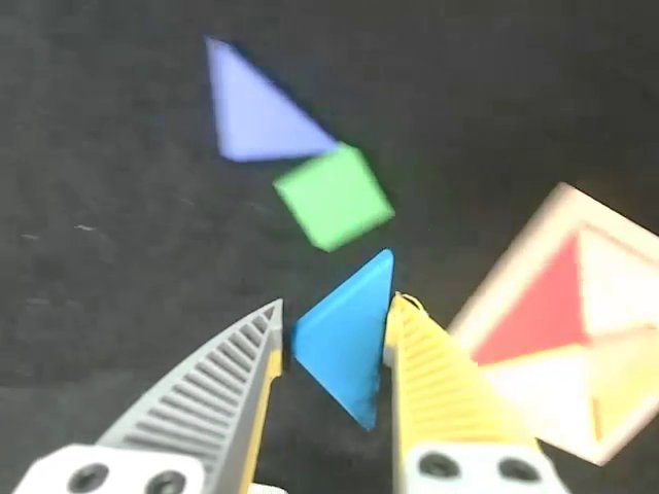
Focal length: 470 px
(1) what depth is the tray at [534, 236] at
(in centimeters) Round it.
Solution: ~22 cm
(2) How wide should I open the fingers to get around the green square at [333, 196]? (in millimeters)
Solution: ~40 mm
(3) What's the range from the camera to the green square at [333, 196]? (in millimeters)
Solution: ~208 mm
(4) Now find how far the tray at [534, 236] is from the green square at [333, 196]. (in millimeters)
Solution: ~95 mm
